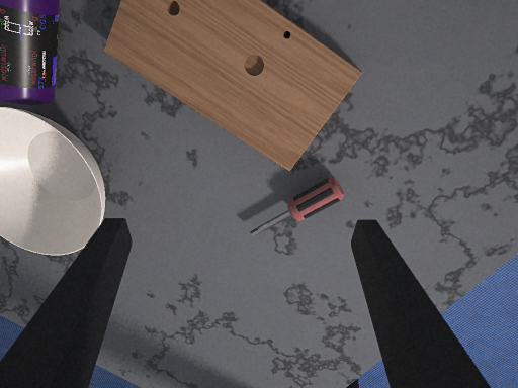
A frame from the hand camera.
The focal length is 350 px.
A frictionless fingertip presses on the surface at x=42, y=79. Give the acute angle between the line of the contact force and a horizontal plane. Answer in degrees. 12
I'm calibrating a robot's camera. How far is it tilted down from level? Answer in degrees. 62
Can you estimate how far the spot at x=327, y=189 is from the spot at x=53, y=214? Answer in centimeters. 29.6
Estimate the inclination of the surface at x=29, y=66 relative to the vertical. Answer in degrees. 34
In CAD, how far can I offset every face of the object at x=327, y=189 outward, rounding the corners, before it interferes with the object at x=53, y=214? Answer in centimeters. 14.3
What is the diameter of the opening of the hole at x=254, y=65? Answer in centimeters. 1.6
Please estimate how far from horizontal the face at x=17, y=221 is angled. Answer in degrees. 58
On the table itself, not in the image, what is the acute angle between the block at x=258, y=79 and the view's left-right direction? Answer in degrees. 32
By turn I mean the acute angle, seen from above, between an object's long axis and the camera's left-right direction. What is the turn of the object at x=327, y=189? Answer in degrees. 36
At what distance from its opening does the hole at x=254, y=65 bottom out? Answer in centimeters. 0.5
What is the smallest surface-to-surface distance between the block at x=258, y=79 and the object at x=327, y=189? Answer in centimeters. 2.8
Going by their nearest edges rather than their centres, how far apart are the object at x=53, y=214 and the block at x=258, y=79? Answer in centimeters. 7.5
